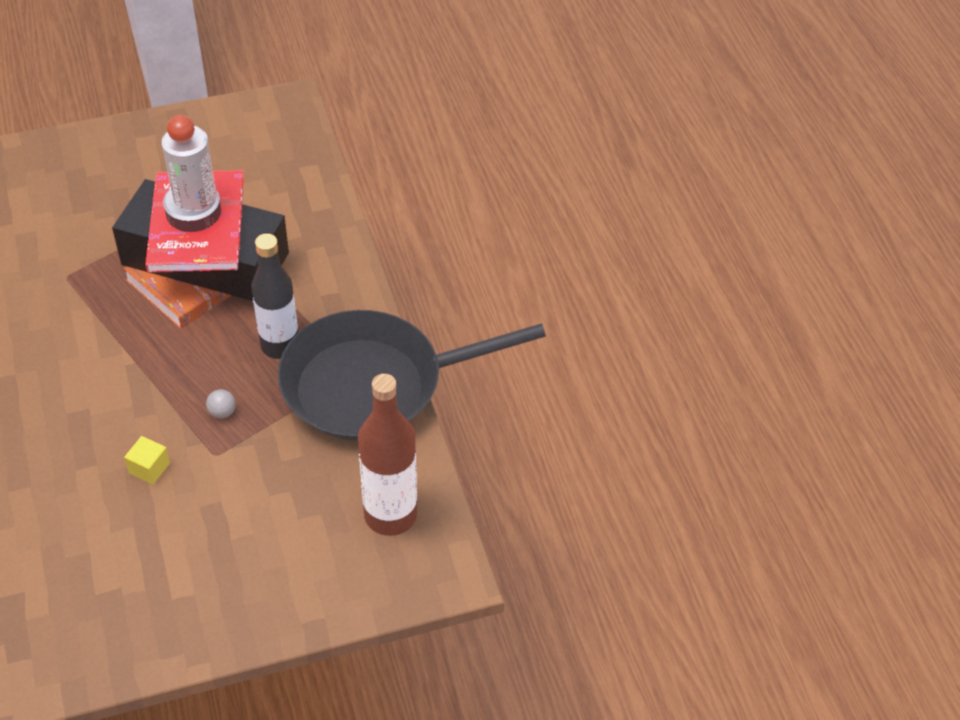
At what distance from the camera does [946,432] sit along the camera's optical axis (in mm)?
3184

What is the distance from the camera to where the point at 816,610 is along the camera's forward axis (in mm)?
2908

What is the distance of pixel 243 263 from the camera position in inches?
88.93

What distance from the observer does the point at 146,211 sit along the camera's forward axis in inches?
91.35

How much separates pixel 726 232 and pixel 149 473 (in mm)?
1831

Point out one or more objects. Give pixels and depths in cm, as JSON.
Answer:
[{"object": "ball", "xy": [180, 128], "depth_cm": 214.0}, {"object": "block", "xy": [147, 460], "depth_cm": 211.7}]

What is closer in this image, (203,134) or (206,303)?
(203,134)

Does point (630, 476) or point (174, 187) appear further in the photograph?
point (630, 476)

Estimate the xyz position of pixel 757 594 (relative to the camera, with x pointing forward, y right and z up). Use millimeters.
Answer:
(2928, 545, -461)

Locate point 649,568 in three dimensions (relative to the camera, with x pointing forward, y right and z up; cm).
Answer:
(296.0, 33.7, -41.4)

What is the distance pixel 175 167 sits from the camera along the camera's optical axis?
2180 millimetres

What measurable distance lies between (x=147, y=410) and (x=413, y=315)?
1.20 m

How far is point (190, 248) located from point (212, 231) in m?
0.05

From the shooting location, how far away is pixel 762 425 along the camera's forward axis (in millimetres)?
3187

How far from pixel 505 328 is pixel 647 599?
738 mm

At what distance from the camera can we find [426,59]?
12.837 ft

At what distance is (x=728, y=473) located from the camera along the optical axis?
3.11 metres

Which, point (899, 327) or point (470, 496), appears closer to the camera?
point (470, 496)
